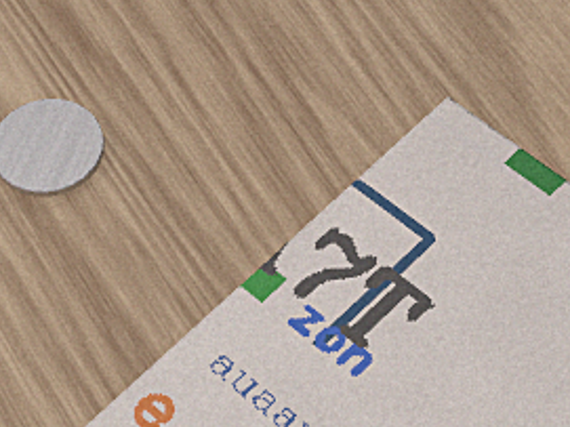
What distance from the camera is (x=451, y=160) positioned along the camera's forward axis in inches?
13.80

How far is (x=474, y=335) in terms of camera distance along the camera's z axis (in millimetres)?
334

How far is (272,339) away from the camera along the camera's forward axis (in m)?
0.335

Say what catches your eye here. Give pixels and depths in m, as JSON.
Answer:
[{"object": "coin", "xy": [47, 148], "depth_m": 0.447}]

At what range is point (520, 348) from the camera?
33.2 cm

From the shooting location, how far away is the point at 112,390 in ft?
1.376

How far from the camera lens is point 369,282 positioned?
1.113 feet

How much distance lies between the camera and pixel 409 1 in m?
0.465
